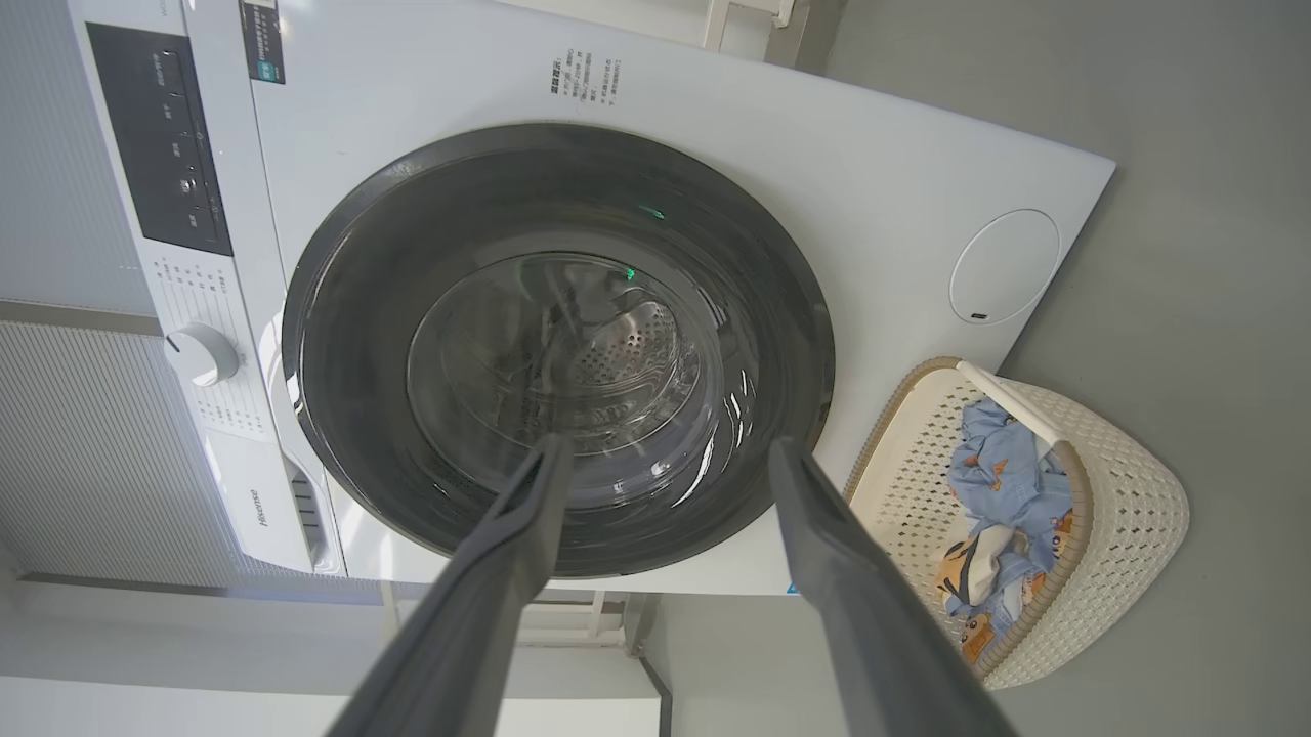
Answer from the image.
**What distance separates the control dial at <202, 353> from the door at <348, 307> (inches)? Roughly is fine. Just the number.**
6

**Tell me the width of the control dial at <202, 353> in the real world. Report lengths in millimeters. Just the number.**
52

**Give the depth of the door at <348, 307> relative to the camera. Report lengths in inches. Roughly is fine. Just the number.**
15

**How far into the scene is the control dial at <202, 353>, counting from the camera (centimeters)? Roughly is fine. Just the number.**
41

